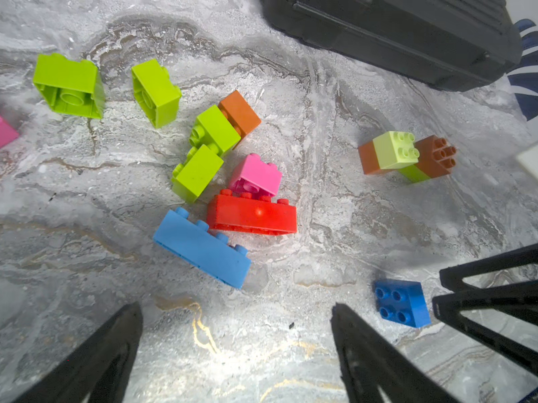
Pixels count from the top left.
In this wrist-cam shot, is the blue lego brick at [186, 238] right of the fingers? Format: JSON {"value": false}
